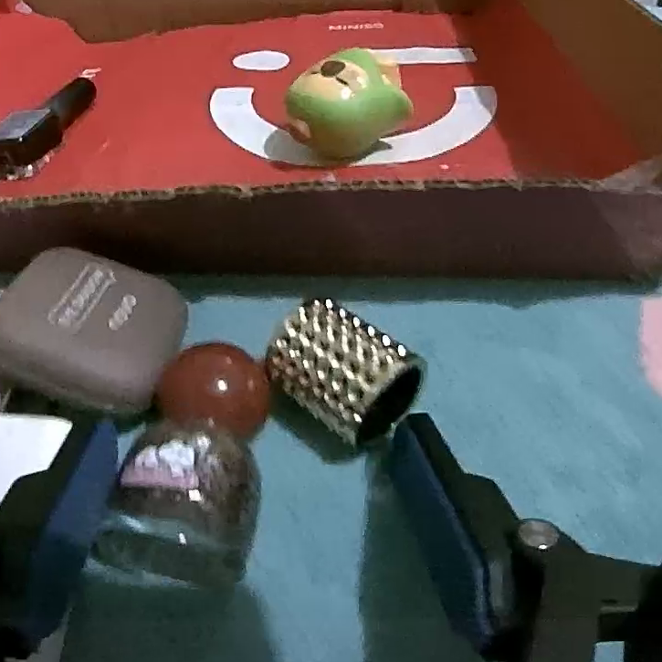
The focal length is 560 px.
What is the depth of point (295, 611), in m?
0.099
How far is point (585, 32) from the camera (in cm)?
17.3
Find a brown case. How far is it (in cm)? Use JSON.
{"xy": [84, 330], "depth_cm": 13.1}
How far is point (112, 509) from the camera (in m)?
0.100
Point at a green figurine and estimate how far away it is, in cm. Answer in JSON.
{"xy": [348, 102], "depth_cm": 18.8}
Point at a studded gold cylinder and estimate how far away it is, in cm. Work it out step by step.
Location: (328, 358)
Endpoints: (311, 412), (375, 326)
Apparent size = √((375 − 311)² + (412 − 326)²) = 107 px
Real size ≈ 2.3 cm
Depth = focal length × real size ÷ apparent size = 560 × 2.3 ÷ 107 = 12.0 cm
